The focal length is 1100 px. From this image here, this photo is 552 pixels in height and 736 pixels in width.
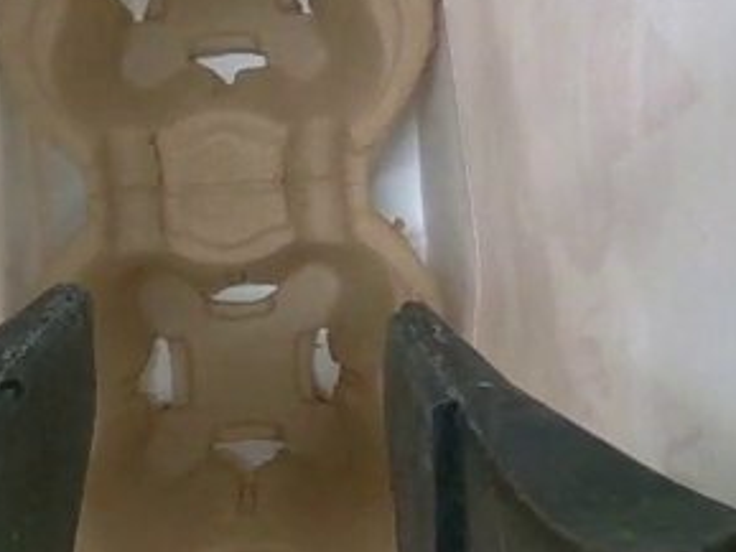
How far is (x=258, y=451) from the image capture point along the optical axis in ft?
1.029

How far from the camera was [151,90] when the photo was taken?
26.9 cm

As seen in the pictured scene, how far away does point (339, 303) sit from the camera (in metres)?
0.300

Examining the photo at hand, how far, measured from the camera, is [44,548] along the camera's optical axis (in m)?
0.125

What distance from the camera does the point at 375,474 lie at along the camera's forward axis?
0.965ft

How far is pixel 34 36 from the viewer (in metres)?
0.251

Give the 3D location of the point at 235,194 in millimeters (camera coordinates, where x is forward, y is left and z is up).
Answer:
(266, 33, 20)

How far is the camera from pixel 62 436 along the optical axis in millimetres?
130

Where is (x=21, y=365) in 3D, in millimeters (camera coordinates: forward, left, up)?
(112, 36, -9)

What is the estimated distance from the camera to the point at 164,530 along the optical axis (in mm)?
284

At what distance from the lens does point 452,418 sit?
0.330 feet
